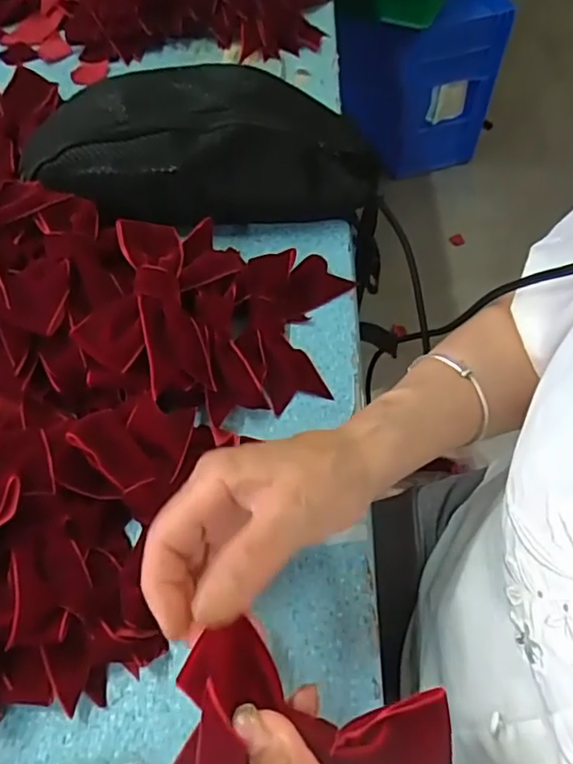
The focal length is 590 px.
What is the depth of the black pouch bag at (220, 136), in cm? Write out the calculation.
Edge pixels: (20, 170), (376, 156)
Physical size ≈ 27.8 cm
Size in pixels = √((376 − 20)² + (170 − 156)²) = 356 px
Distance = focal length × physical size ÷ size in pixels = 590 × 27.8 ÷ 356 = 46.1 cm
